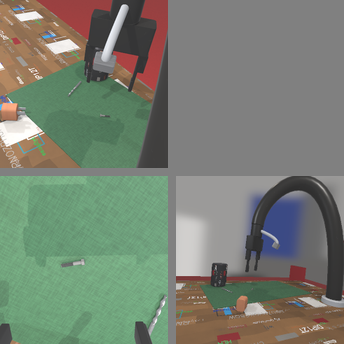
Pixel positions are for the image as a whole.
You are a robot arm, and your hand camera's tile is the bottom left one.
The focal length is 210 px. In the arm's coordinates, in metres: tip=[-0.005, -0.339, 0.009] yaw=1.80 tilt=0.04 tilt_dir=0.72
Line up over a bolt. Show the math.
Bolt: pixel (74, 263)
Going straight down, the gripper lands at: (79, 272)
Error right in the picture: about -0.004 m
Error up in the picture: about 0.012 m
Picture right, in the arm's axes = (cos(yaw), sin(yaw)) = (cos(1.80), sin(1.80)) = (-0.227, 0.974)
Picture up, in the arm's axes = (-sin(yaw), cos(yaw)) = (-0.974, -0.227)
Move = error right * picture right + error up * picture up = -0.004 * (-0.227, 0.974) + 0.012 * (-0.974, -0.227) = (-0.011, -0.007) m
Goal = tip + move = (-0.005, -0.339) + (-0.011, -0.007) = (-0.016, -0.346) m
Distance to move = sqrt((-0.011)^2 + (-0.007)^2) = 0.013 m
Lined up to begin with (within 0.02 m)? 0.013 < 0.02, so yes
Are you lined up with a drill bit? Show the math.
Drill bit: pixel (157, 314)
Going straight down, the gripper lands at: (79, 272)
Error right in the picture: about 0.091 m
Error up in the picture: about -0.057 m
Picture right, in the arm's axes = (cos(yaw), sin(yaw)) = (cos(1.80), sin(1.80)) = (-0.227, 0.974)
Picture up, in the arm's axes = (-sin(yaw), cos(yaw)) = (-0.974, -0.227)
Move = error right * picture right + error up * picture up = 0.091 * (-0.227, 0.974) + (-0.057) * (-0.974, -0.227) = (0.035, 0.102) m
Goal = tip + move = (-0.005, -0.339) + (0.035, 0.102) = (0.030, -0.237) m
Distance to move = sqrt(0.035^2 + 0.102^2) = 0.108 m
Lined up (within 0.02 m)? 0.108 >= 0.02, so no
